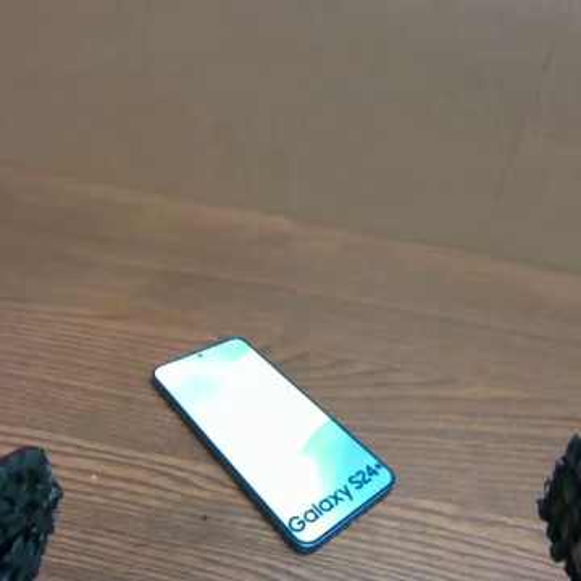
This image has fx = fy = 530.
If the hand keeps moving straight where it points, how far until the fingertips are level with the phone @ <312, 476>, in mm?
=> I'd say 147 mm.
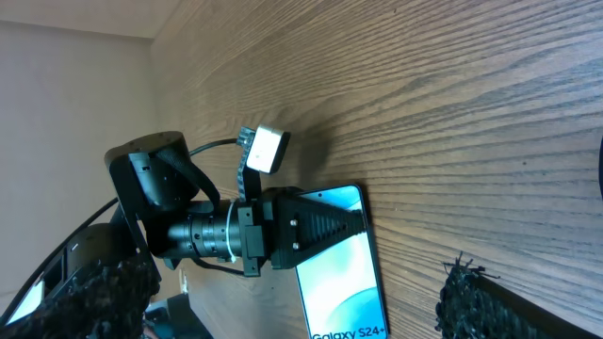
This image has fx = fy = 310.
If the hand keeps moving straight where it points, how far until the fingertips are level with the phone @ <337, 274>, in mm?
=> I'd say 155 mm.
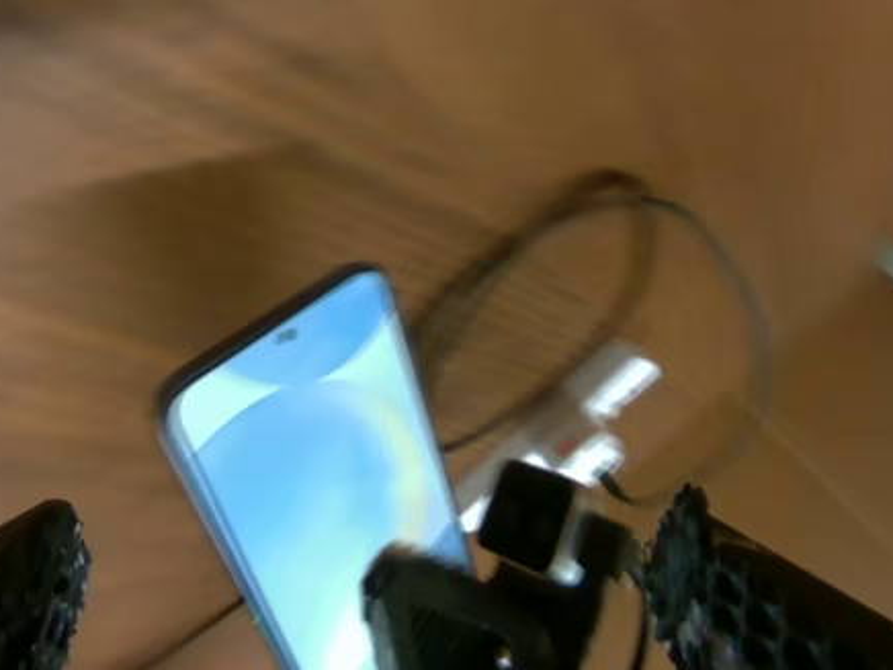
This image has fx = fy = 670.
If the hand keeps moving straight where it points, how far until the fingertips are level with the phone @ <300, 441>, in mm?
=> I'd say 73 mm.
